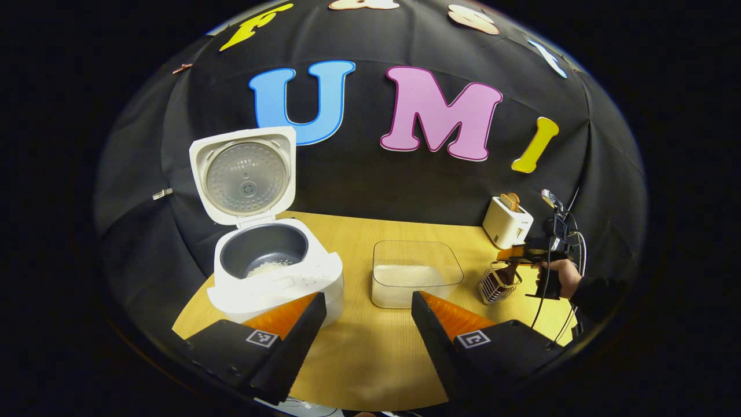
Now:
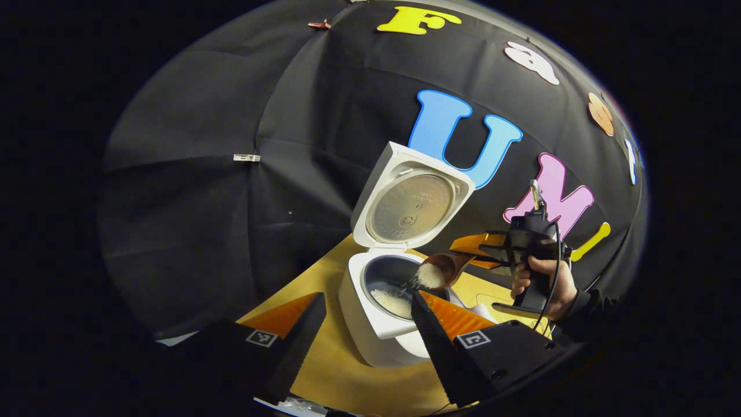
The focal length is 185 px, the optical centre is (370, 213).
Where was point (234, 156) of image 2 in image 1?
[153, 197]
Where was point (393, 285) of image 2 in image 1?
[283, 253]
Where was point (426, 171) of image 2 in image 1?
[226, 145]
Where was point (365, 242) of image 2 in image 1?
[230, 221]
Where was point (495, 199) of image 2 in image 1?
[361, 136]
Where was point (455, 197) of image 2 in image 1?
[279, 150]
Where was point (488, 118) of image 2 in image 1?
[312, 68]
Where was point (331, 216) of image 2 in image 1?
hidden
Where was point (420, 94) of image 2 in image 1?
[251, 82]
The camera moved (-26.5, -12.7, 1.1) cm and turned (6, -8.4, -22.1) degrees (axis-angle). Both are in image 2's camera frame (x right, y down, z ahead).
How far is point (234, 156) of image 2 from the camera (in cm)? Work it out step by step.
Same point in image 1: (153, 197)
Lens distortion: too large to triangulate
Estimated depth ~ 44.0 cm
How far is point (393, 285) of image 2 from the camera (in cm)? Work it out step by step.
Same point in image 1: (283, 253)
Lens distortion: too large to triangulate
Estimated depth ~ 44.7 cm
